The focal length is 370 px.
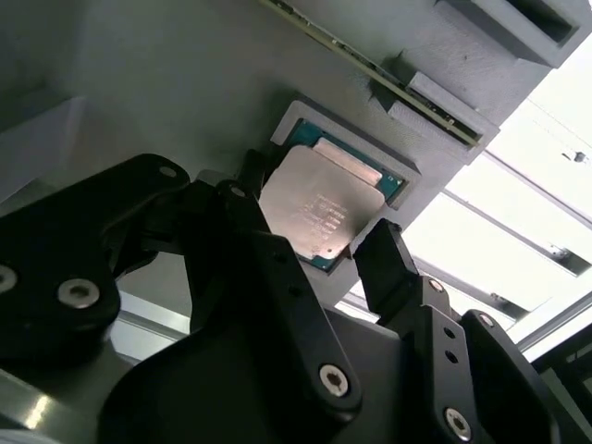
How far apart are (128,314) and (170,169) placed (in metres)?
0.142

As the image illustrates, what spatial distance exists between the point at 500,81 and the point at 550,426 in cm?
10.9

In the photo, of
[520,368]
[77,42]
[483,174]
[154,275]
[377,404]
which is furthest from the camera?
[154,275]

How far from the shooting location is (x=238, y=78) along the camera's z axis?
0.132m

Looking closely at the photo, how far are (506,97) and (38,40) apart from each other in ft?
0.550

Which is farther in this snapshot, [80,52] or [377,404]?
[80,52]

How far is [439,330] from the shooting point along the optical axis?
0.090 metres

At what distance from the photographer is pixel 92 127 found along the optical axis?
5.60 inches

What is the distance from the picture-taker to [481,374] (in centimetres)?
9.6

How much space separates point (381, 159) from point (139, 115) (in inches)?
3.69

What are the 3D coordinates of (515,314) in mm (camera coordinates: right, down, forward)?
(126, 54, 207)

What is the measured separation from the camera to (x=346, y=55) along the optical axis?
10.8 centimetres

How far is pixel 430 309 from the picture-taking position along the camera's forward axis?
9.7 centimetres

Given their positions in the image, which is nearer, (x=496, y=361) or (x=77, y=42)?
(x=496, y=361)

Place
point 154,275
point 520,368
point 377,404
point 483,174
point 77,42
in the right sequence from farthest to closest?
point 154,275 → point 483,174 → point 77,42 → point 520,368 → point 377,404

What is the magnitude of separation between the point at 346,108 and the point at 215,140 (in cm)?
5.2

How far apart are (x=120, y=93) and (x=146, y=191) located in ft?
0.214

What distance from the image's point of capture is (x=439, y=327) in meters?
0.091

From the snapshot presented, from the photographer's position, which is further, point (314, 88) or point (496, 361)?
point (314, 88)

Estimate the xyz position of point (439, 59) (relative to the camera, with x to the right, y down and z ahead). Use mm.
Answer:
(51, -56, 127)

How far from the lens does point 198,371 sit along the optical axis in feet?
0.201

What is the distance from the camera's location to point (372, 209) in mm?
145

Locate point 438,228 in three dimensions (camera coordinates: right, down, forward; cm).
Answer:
(6.8, 0.4, 17.3)
